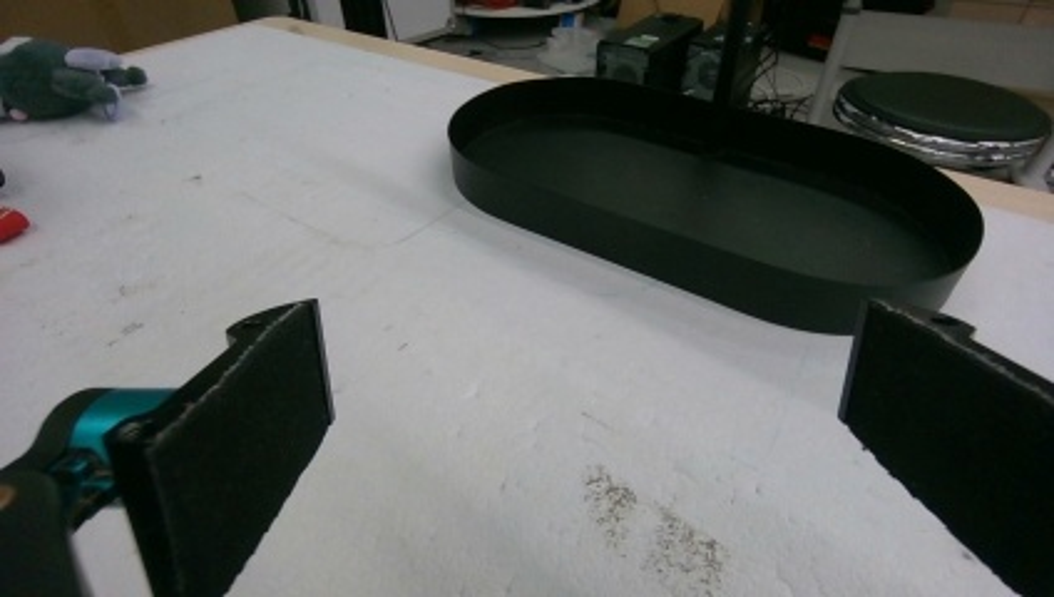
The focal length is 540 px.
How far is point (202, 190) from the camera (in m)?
0.34
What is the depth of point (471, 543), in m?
0.17
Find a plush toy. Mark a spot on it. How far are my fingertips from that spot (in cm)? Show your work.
Where the fingertips would meet: at (569, 329), depth ~ 11.2 cm
Plush toy: at (60, 80), depth ~ 40.3 cm
Forward = object depth - fingertip depth = 40.3 - 11.2 = 29.1 cm
Right of the fingertips ~ -35.8 cm
Down from the fingertips ~ -16.9 cm
Straight-line distance = sqrt(forward**2 + right**2 + down**2) = sqrt(29.1**2 + (-35.8)**2 + (-16.9)**2) = 49.1 cm
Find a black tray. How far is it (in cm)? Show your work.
Location: (761, 210)
Edges: (451, 139), (962, 267)
Apparent span = sqrt((962 - 451)**2 + (267 - 139)**2) = 527 px
Physical span ~ 29.1 cm
Distance from the camera = focal length * physical span / apparent span = 540 * 29.1 / 527 = 29.8 cm
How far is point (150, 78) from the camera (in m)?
0.50
